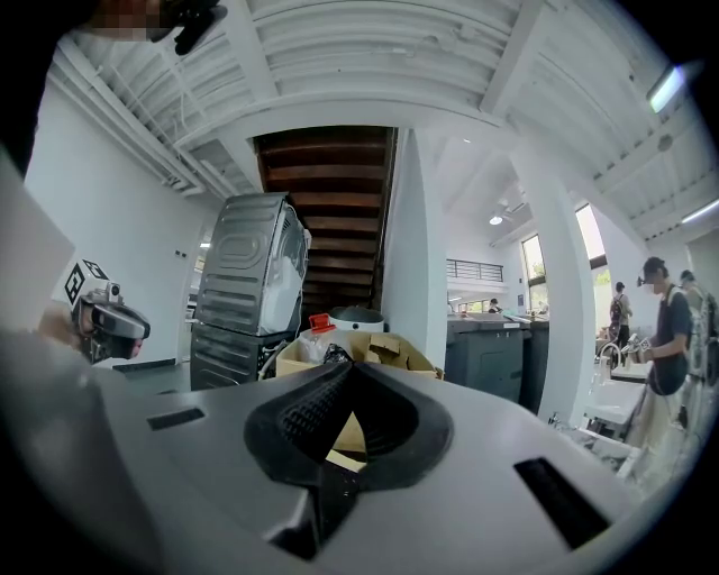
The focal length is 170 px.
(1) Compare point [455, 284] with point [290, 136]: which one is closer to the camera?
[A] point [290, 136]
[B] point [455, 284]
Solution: A
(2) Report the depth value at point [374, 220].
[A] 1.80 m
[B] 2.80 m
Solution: A
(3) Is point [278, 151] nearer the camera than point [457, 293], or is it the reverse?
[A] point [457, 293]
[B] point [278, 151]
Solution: B
